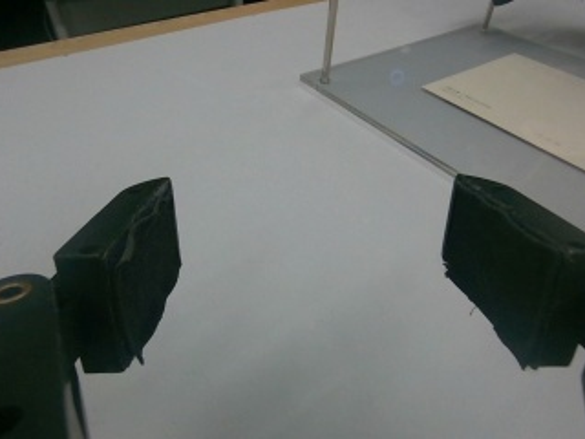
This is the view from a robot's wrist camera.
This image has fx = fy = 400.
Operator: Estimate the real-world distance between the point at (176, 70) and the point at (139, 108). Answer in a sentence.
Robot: The direct distance between the point at (176, 70) and the point at (139, 108) works out to 6.7 cm.
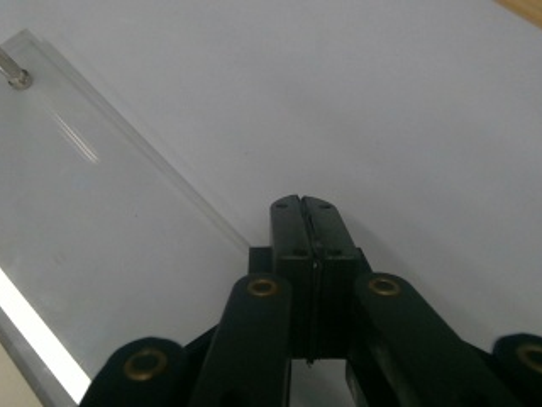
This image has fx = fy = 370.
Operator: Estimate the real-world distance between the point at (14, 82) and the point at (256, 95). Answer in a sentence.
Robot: The direct distance between the point at (14, 82) and the point at (256, 95) works out to 8.9 cm.
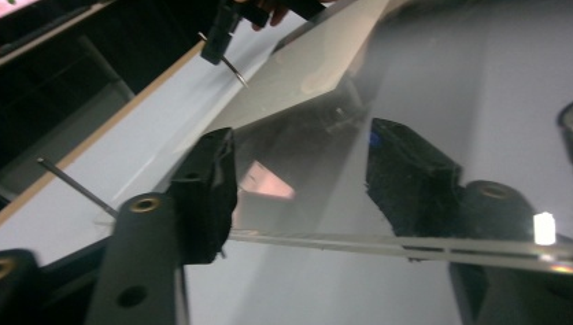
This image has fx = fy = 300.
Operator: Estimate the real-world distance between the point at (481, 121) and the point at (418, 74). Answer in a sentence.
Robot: The direct distance between the point at (481, 121) and the point at (418, 74) works out to 8.0 cm.
